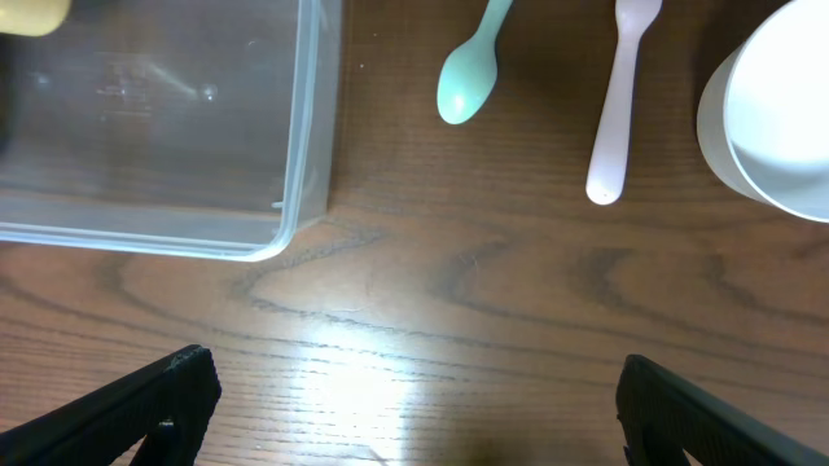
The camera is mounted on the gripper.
Input: What's the planar correction from the current tool axis to the container at 169,99? Tell me briefly.
Output: I'd say 16.4 cm to the left and 3.6 cm up.
Input: Tell me how to nudge the arm so it's aiming right at the green spoon at 470,66. Tell me briefly.
Output: Go 3.5 cm to the right and 5.6 cm up.
Input: Give me the range from the camera to the container at 169,99. Tell me briefly.
Output: It's roughly 28.1 cm from the lens.
